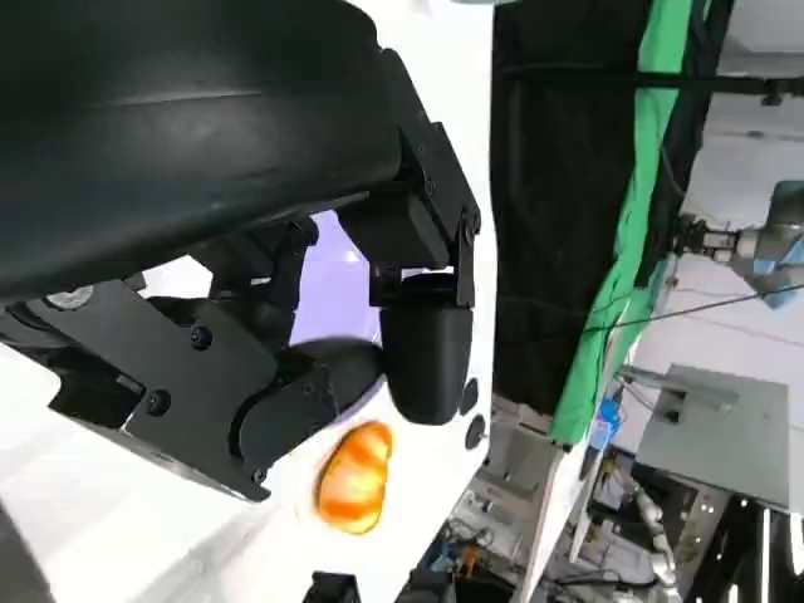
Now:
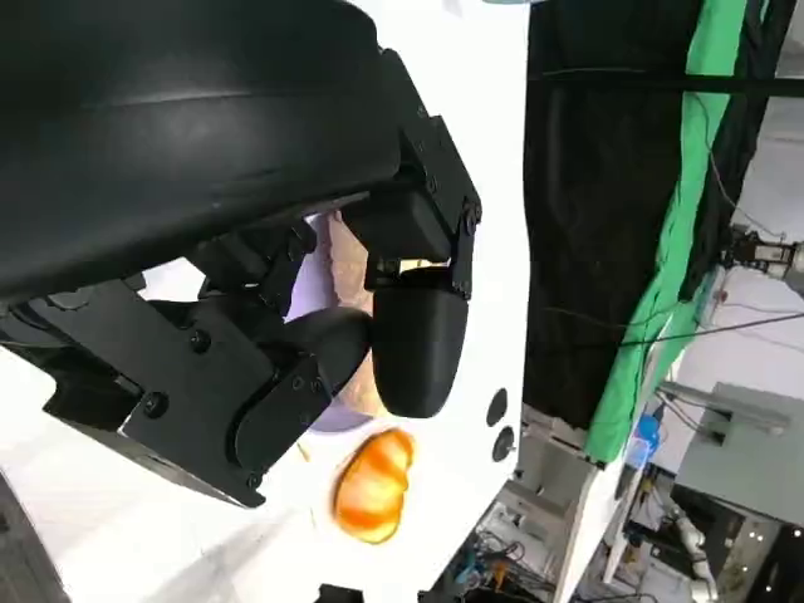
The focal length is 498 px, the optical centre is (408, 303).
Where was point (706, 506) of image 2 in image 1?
[663, 483]
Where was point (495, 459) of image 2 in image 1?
[468, 447]
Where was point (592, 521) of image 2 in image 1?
[558, 503]
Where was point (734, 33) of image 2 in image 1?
[681, 31]
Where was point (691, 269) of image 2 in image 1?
[646, 257]
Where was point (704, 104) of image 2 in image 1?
[655, 101]
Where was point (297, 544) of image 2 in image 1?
[282, 539]
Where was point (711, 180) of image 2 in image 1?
[662, 172]
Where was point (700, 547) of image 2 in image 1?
[658, 521]
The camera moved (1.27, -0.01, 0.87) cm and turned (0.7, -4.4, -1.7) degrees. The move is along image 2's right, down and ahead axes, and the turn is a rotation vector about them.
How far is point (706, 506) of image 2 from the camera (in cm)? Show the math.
Match in image 1: (663, 483)
Lens distortion: small
With the camera's turn undone = (663, 483) rotated by (-0.7, 4.4, 1.7) degrees = (709, 506)
Shift in x = 709 − 706 = 3 px, too small to triangulate
Estimated depth ≈ 185.4 cm
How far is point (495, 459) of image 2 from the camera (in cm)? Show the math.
Match in image 1: (468, 447)
Lens distortion: small
With the camera's turn undone = (468, 447) rotated by (-0.7, 4.4, 1.7) degrees = (503, 458)
Shift in x = 503 − 495 = 8 px, too small to triangulate
Estimated depth ≈ 71.4 cm
